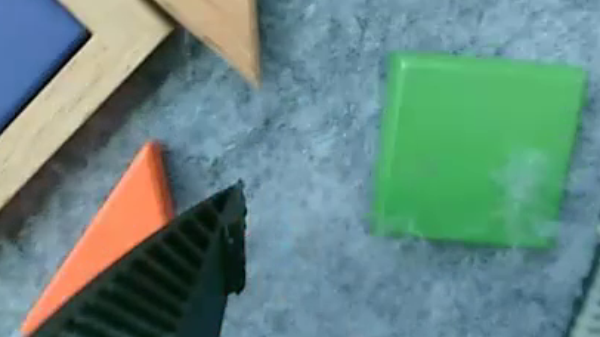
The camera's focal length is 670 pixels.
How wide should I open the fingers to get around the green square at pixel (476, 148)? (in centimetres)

3.5 cm, roughly.

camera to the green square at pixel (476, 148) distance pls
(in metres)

Roughly 0.125 m from the viewpoint.

